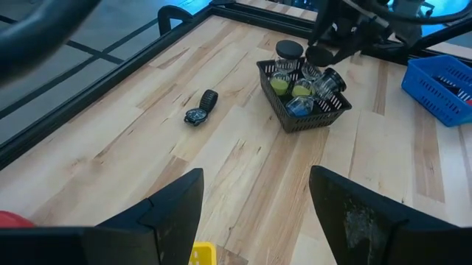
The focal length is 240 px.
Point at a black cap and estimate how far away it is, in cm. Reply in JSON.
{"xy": [318, 55], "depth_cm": 37.9}
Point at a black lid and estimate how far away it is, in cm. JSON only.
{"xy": [289, 50], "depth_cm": 39.0}
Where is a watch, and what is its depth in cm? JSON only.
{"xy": [197, 114], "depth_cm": 40.0}
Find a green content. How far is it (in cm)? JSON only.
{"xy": [279, 84], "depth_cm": 43.5}
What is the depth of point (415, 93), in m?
0.48
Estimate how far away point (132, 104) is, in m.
0.43
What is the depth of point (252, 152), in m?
0.38
